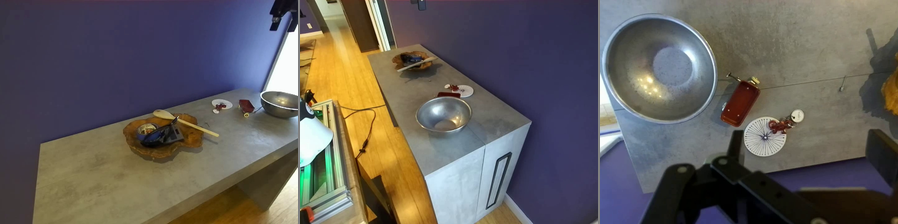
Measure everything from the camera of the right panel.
<question>what depth is the steel bowl at (x=672, y=67) at
Measure in m. Roughly is fine.</question>
<answer>The depth is 0.50 m.</answer>
<question>Guess how far the small metal pin at (x=842, y=87) is from the lens. Measure in m. Roughly is fine.</question>
<answer>0.53 m.</answer>
<question>How far would I have to move to get from the white round disc at (x=760, y=145) to the steel bowl at (x=672, y=67) in a straight line in m? Roughly is fine.</question>
<answer>About 0.27 m.</answer>
<question>Which sits further from the lens, the point at (x=752, y=113) or the point at (x=668, y=188)?</question>
<answer>My answer is the point at (x=752, y=113).</answer>
<question>What is the distance between the camera and the white round disc at (x=760, y=145) in m? Roughly is fine.</question>
<answer>About 0.56 m.</answer>
<question>Compute the depth of the red keychain at (x=779, y=126) in camera coordinates. Measure in m. Roughly is fine.</question>
<answer>Roughly 0.54 m.</answer>
<question>What's the z-distance of the toy cart at (x=740, y=103) from the camera in m? Roughly is fine.</question>
<answer>About 0.50 m.</answer>
<question>Is it more than 0.3 m from the camera to the point at (x=657, y=150)? Yes or no?</question>
<answer>Yes</answer>
